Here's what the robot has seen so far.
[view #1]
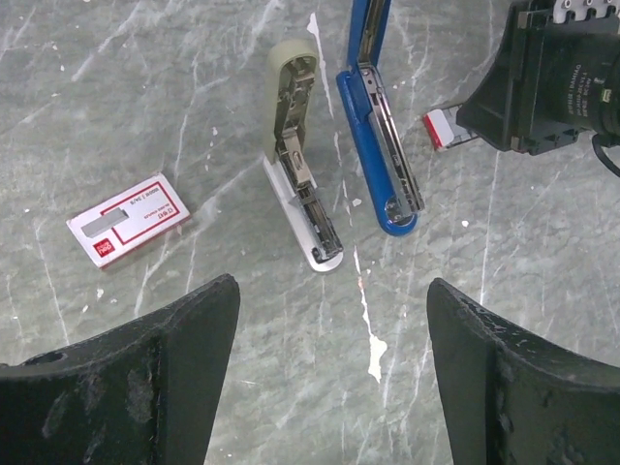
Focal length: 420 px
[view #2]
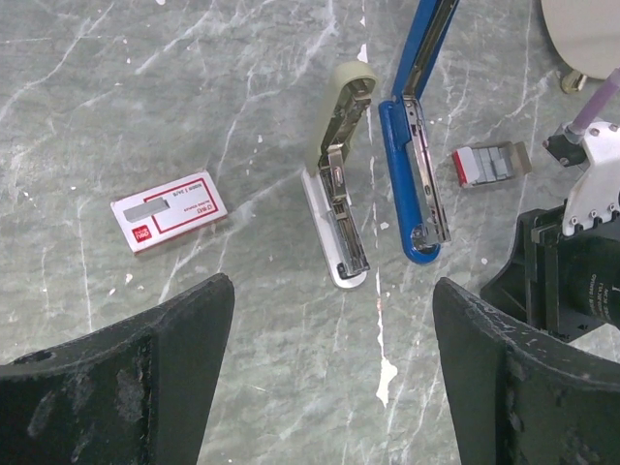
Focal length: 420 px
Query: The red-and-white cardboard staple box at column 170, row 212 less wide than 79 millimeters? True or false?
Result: true
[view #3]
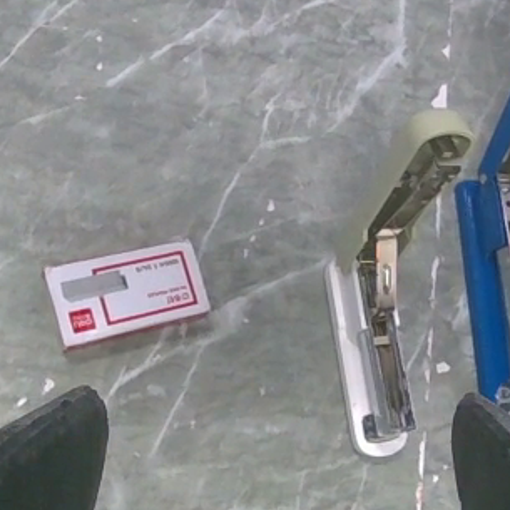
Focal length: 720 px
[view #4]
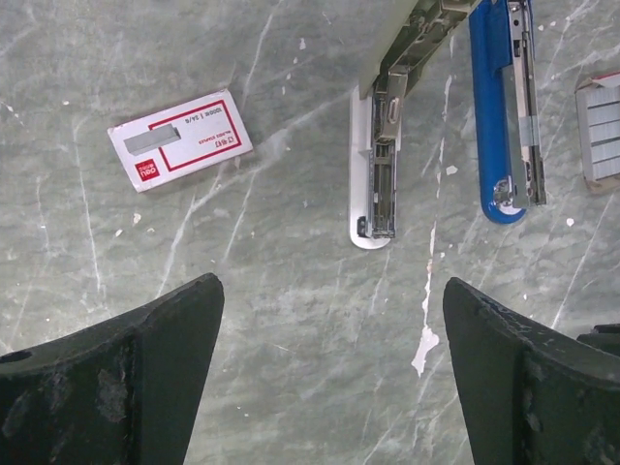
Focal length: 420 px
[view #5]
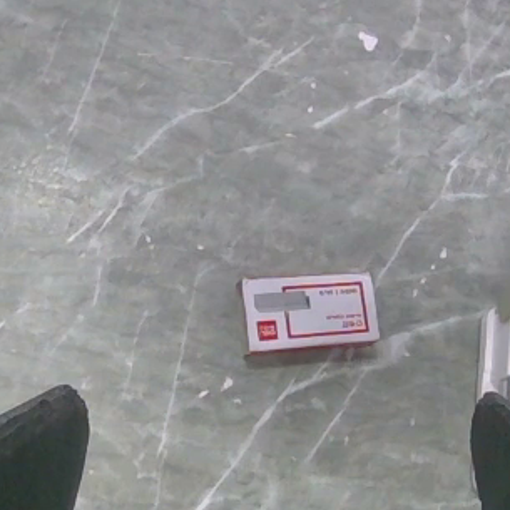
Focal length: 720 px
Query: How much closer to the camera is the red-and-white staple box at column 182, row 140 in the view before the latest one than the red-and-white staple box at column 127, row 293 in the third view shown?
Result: 98 millimeters
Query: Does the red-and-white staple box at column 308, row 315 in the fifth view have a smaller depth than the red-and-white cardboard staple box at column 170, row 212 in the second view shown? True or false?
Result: false
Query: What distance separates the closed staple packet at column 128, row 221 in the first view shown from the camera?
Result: 282 millimeters
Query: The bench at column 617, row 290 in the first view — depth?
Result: 464 millimeters
